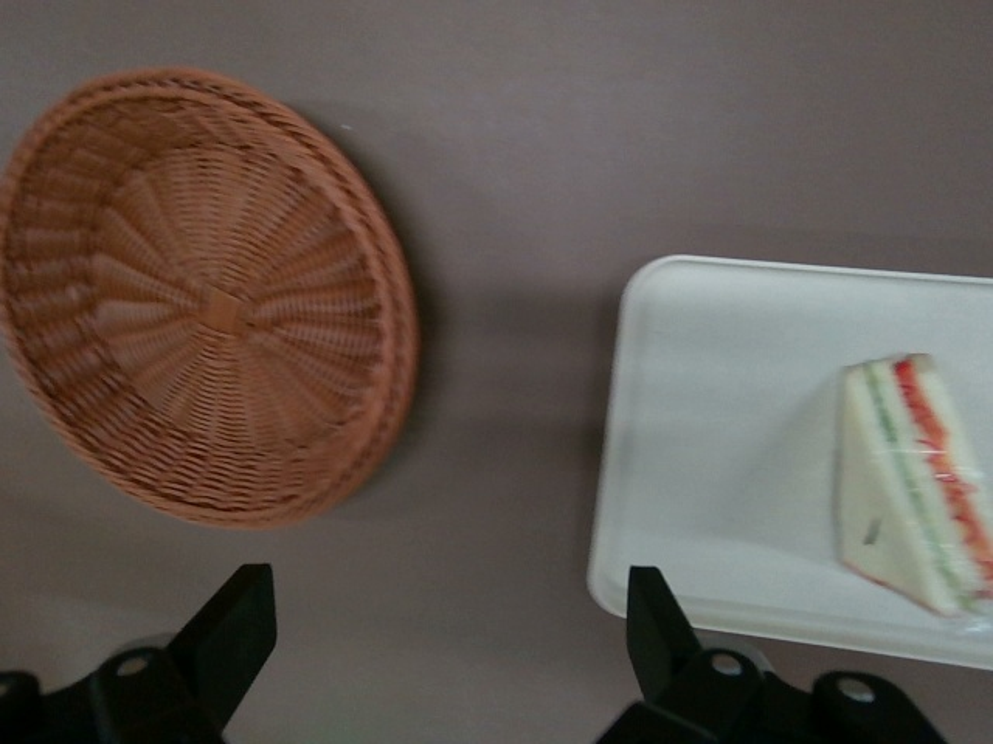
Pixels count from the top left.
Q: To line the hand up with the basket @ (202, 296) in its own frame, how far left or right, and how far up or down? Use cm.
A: Left by 19.4 centimetres, up by 6.7 centimetres
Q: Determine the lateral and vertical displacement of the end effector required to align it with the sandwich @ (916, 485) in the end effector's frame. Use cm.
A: Right by 24.5 centimetres, down by 3.5 centimetres
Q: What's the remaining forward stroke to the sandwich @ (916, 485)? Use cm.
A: 16.6 centimetres
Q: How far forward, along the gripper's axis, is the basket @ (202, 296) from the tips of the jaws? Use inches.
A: 10.6 inches
